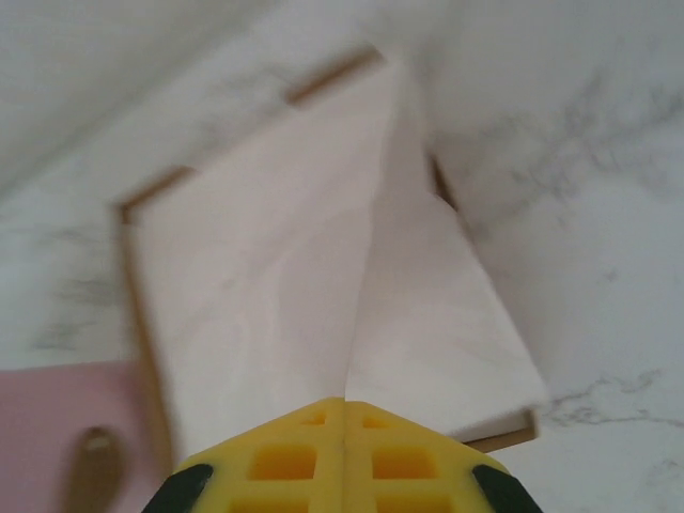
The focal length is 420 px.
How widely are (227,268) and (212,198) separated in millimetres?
50

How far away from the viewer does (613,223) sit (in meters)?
0.222

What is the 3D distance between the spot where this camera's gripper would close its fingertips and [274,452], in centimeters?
2.6

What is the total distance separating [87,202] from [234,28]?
0.207 metres

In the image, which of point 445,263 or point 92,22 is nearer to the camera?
point 445,263

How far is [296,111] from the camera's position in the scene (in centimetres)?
25.0

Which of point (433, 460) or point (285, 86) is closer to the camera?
point (433, 460)

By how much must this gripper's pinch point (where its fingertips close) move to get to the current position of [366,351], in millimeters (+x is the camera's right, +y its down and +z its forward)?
(12, 12, 126)

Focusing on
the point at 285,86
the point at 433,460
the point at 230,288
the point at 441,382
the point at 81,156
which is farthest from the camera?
the point at 81,156

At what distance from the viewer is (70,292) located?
14.91 inches

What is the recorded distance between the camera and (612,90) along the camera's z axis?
0.233 meters

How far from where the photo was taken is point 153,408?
256mm

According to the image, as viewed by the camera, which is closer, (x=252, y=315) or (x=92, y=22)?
(x=252, y=315)

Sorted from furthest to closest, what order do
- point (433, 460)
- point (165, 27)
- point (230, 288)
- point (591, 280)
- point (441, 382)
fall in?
point (165, 27) > point (230, 288) > point (591, 280) > point (441, 382) > point (433, 460)

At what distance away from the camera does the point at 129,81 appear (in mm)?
393

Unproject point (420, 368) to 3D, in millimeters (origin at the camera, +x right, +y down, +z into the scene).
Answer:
(38, 52, 203)

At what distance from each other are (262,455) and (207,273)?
209 millimetres

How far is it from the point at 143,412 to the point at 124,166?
0.743 ft

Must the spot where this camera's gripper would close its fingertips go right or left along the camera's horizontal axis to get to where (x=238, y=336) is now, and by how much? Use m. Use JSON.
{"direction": "left", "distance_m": 0.061}

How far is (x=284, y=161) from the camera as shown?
254mm

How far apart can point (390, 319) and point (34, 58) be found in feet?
1.192

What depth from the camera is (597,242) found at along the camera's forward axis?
22.3 centimetres

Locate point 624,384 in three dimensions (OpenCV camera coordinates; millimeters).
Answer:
(141, 62, 209)

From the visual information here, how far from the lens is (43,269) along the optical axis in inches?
15.68

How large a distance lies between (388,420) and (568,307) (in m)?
0.183

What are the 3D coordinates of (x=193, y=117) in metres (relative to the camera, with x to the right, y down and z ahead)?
(-0.124, -0.120, 0.352)

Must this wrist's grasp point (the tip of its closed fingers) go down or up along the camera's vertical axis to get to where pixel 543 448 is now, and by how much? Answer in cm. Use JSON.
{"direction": "down", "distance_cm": 6.3}
